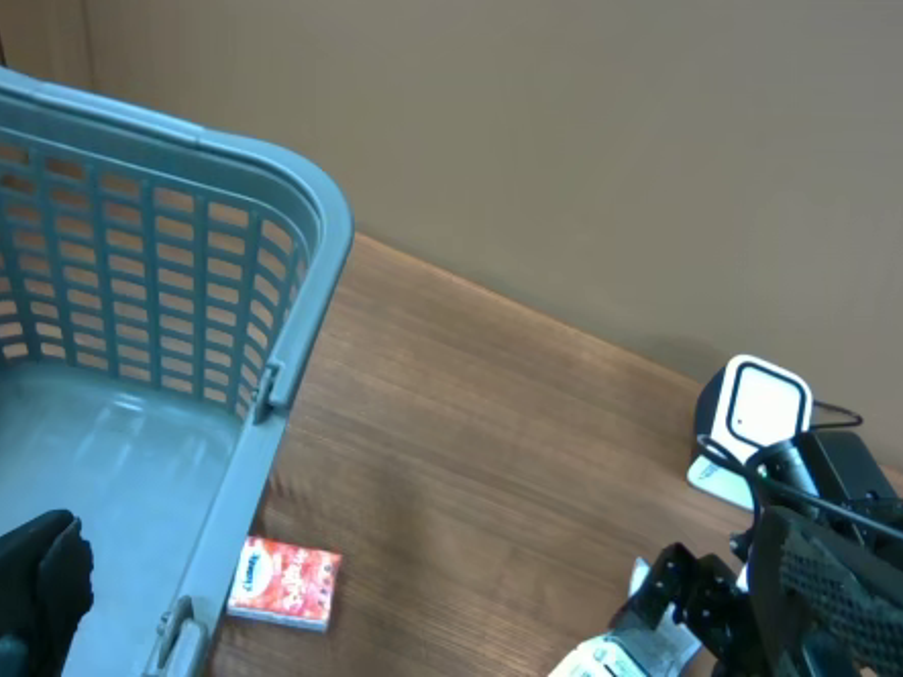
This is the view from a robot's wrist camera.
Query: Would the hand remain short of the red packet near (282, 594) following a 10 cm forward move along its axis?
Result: yep
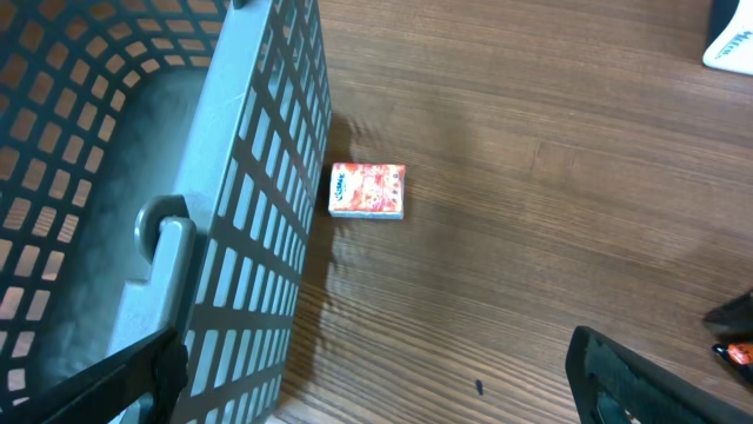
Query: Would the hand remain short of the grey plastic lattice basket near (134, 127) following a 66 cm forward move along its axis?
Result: nope
